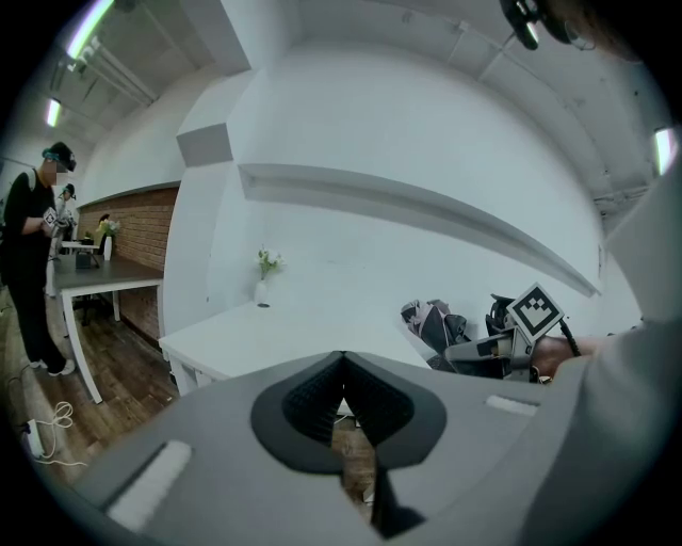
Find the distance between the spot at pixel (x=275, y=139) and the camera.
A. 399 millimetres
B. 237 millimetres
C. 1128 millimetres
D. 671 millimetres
D. 671 millimetres
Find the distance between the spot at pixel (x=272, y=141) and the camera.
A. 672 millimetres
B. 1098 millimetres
A. 672 millimetres
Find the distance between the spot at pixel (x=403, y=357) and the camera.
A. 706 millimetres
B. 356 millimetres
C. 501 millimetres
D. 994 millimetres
C. 501 millimetres
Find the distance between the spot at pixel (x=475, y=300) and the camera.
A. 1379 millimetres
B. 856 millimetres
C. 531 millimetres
B. 856 millimetres
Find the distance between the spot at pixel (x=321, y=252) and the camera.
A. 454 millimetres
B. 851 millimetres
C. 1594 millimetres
B. 851 millimetres
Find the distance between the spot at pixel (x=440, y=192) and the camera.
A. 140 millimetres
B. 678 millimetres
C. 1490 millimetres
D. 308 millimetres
B. 678 millimetres
